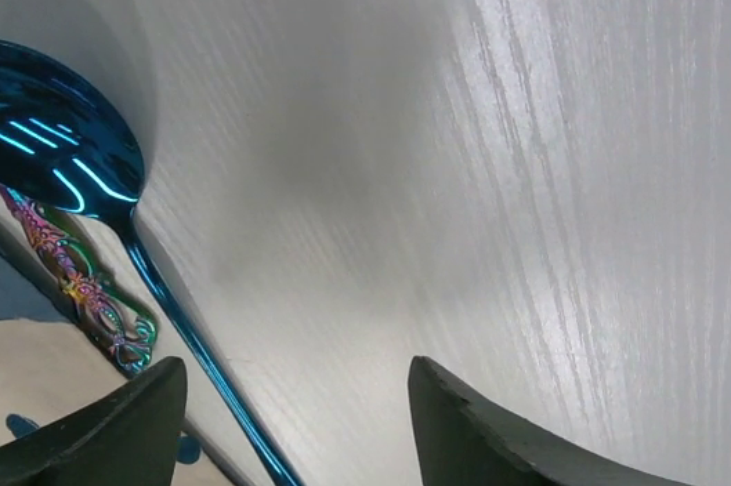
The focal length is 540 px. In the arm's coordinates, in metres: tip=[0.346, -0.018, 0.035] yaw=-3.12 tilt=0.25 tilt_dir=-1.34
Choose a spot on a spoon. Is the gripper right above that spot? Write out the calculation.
Spoon: pixel (7, 107)
Going straight down, the gripper lands at: (300, 320)
Offset right in the picture ≈ -0.057 m
Offset up in the picture ≈ 0.070 m
Picture right, in the arm's axes = (cos(yaw), sin(yaw)) = (cos(-3.12), sin(-3.12)) = (-1.000, -0.022)
Picture up, in the arm's axes = (-sin(yaw), cos(yaw)) = (0.022, -1.000)
Move = offset right × picture right + offset up × picture up = -0.057 × (-1.000, -0.022) + 0.070 × (0.022, -1.000) = (0.059, -0.069) m
Goal = tip + move = (0.346, -0.018) + (0.059, -0.069) = (0.405, -0.087) m
Length of the move = √(0.059² + (-0.069)²) = 0.091 m
Lined up (within 0.02 m)? 0.091 ≥ 0.02, so no
